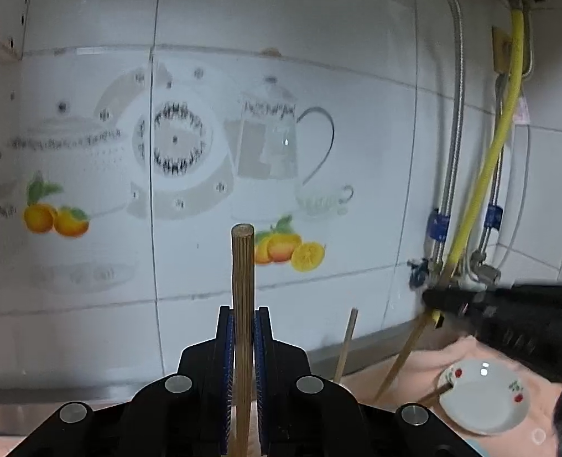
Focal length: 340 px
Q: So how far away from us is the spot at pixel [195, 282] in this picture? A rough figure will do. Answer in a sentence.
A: The picture puts the spot at pixel [195, 282] at a depth of 343 mm.
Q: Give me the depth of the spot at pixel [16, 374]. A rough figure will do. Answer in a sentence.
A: The spot at pixel [16, 374] has a depth from the camera of 274 mm.
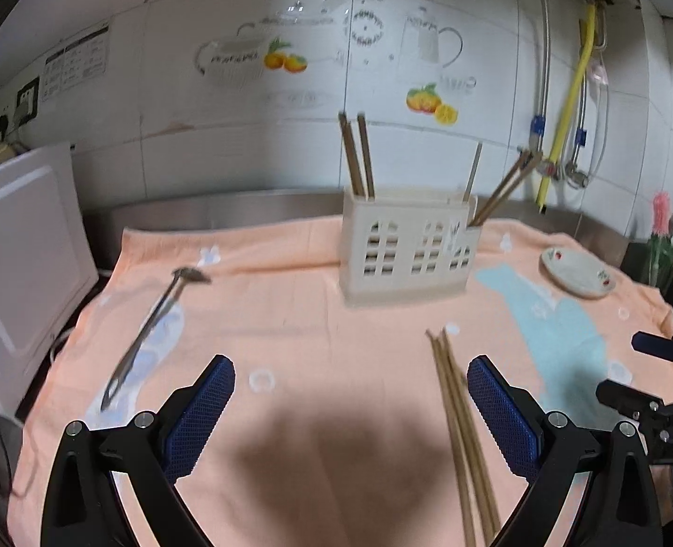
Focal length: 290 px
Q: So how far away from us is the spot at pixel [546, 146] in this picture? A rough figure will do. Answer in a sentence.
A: The picture puts the spot at pixel [546, 146] at a depth of 457 mm.
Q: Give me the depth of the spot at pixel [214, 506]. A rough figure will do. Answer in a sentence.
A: The spot at pixel [214, 506] has a depth from the camera of 145 mm.
